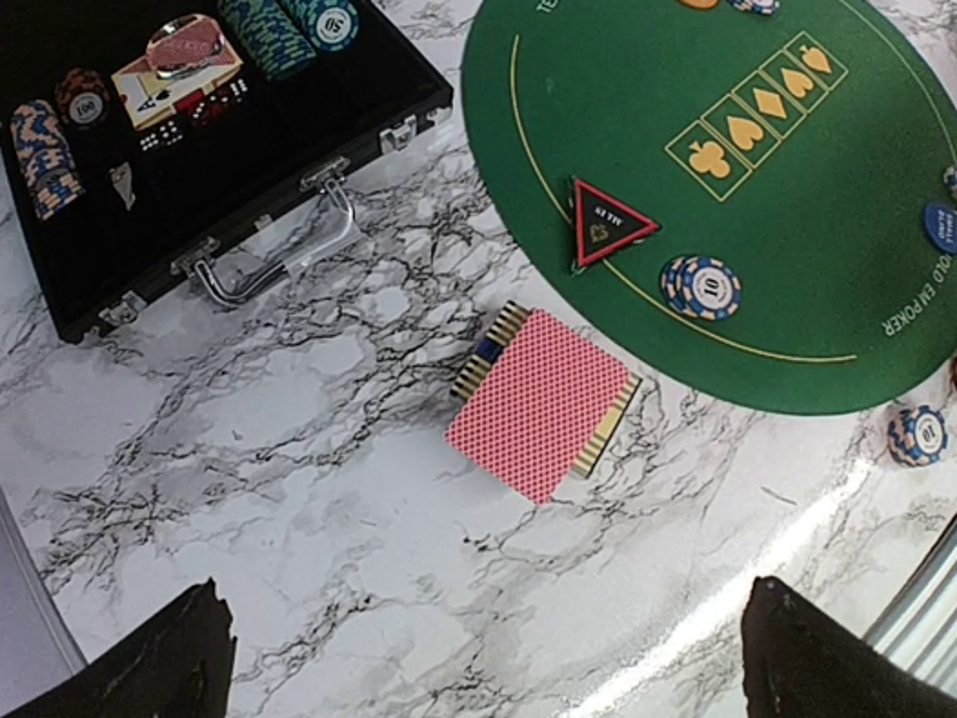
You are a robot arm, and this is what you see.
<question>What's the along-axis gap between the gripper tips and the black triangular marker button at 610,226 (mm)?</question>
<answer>303 millimeters</answer>
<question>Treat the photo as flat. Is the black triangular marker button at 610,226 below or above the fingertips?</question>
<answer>above</answer>
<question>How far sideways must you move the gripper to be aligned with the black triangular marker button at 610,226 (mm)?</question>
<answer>81 millimeters right</answer>
